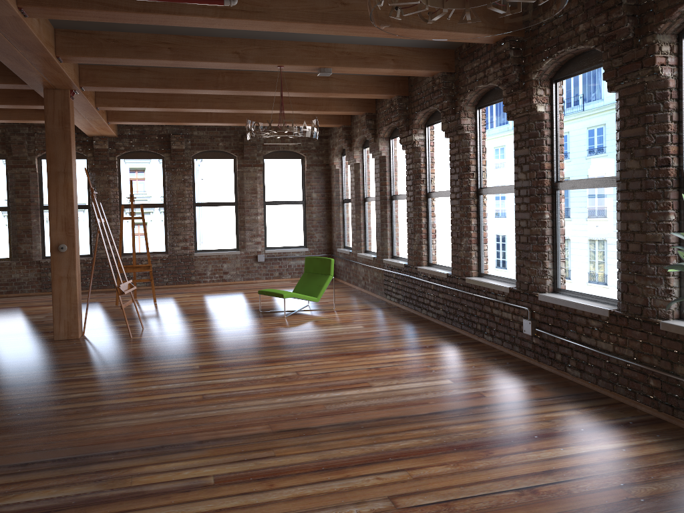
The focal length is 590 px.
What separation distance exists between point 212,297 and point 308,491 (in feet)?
25.4

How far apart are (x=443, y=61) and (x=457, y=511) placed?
5.29 metres

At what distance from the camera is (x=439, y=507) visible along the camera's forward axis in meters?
3.02

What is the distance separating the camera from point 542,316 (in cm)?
554

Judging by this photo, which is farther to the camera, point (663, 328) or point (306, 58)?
point (306, 58)

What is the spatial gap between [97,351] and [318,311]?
3289mm

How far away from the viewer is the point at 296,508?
3.04 metres

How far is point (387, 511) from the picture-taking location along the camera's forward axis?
9.81ft

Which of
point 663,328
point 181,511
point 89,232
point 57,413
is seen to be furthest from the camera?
point 89,232

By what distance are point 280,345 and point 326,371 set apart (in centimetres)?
123

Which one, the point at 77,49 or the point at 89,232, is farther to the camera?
the point at 89,232

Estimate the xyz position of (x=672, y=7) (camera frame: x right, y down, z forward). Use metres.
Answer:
(2.20, -1.47, 3.93)

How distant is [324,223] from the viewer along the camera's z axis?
13142 mm

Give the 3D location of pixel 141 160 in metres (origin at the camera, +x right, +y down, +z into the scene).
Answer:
(-4.15, -1.42, 12.25)

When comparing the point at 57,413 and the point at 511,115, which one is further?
the point at 511,115

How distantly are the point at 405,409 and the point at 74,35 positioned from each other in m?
4.79

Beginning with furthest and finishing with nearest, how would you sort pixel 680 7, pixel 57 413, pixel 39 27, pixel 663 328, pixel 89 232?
1. pixel 89 232
2. pixel 39 27
3. pixel 57 413
4. pixel 663 328
5. pixel 680 7

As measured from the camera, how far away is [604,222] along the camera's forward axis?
494 cm

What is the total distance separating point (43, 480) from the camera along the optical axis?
11.3 feet

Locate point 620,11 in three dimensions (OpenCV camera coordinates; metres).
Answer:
(1.96, -1.53, 4.17)

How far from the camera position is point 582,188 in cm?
518

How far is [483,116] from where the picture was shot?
6.88 meters
